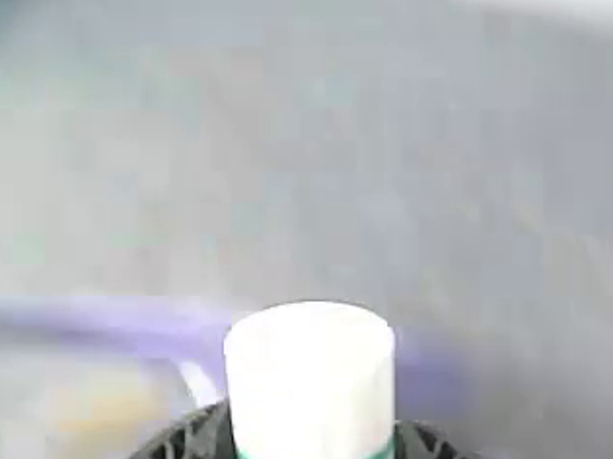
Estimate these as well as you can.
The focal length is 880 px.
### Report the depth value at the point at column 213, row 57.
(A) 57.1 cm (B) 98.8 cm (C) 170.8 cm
(A)

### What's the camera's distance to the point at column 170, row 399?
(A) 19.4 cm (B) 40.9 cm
(B)

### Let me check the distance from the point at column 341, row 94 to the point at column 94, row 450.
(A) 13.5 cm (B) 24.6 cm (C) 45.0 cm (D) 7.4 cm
(B)

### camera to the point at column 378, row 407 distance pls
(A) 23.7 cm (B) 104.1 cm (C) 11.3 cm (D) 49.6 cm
(C)

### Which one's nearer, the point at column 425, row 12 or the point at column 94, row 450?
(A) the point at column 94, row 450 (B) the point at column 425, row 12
(A)

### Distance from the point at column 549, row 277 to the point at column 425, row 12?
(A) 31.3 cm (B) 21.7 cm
(B)

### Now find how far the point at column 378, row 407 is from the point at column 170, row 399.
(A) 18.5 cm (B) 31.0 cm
(B)

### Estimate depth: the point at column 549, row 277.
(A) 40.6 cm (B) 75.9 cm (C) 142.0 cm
(A)

